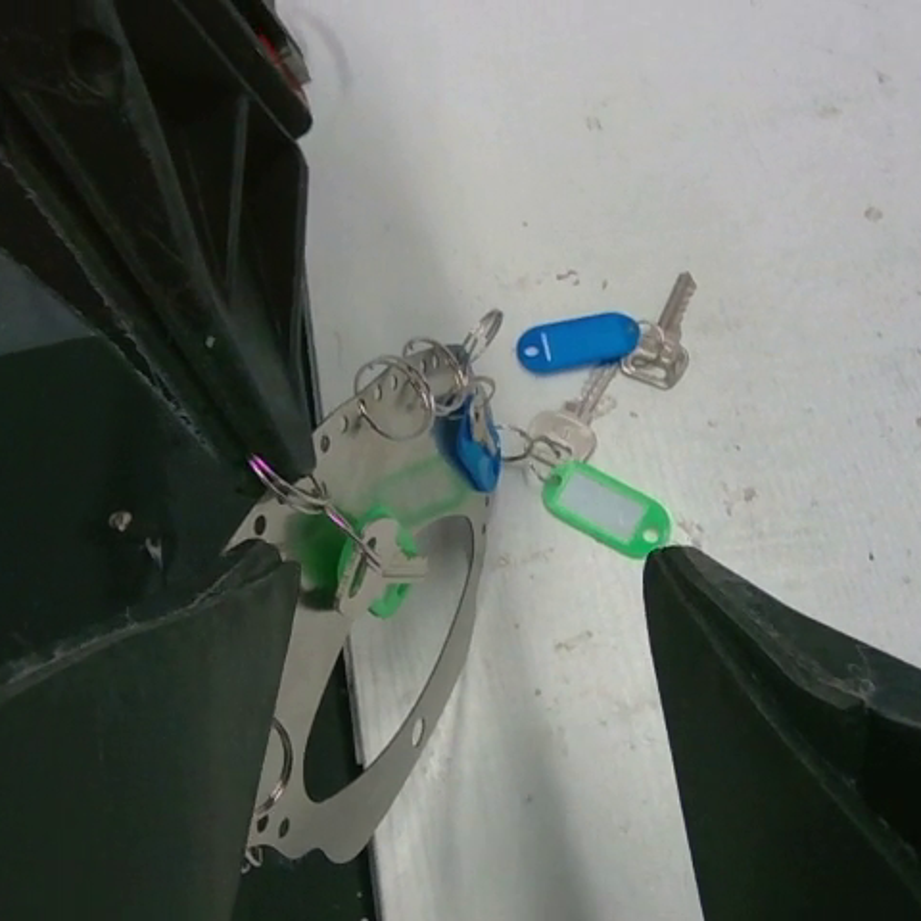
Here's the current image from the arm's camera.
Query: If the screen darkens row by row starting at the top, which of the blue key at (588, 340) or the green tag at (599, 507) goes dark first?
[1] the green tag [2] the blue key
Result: [2]
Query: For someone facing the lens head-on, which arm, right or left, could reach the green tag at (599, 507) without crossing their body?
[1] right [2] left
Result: [2]
